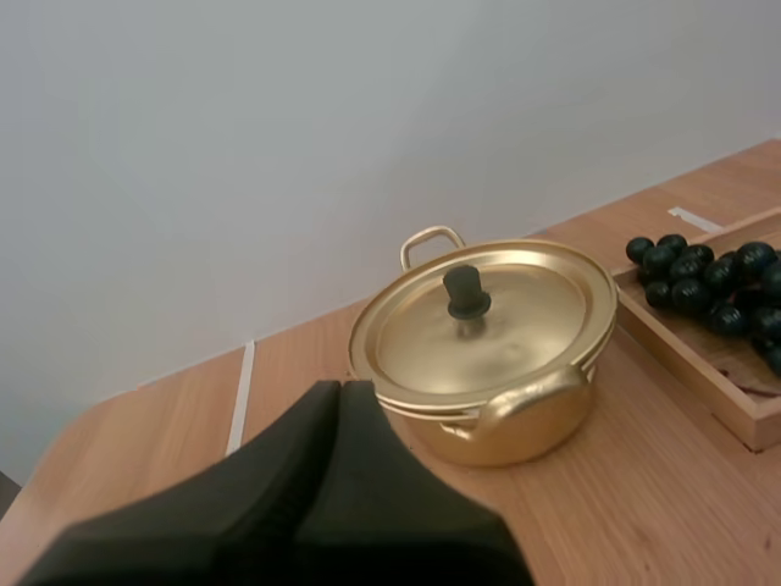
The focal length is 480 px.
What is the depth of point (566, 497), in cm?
25.7
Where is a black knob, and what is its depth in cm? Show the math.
Location: (464, 294)
Edges: (462, 265), (472, 319)
Span in pixels = √((472 - 462)² + (319 - 265)²) = 55 px
Physical span ≈ 3.4 cm
Depth = focal length × physical span / span in pixels = 480 × 3.4 / 55 = 29.7 cm
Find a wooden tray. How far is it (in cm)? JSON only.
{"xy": [720, 380], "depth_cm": 25.7}
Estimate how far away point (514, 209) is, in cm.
49.9
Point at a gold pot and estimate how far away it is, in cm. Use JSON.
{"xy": [488, 354], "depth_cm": 26.5}
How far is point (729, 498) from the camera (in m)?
0.229
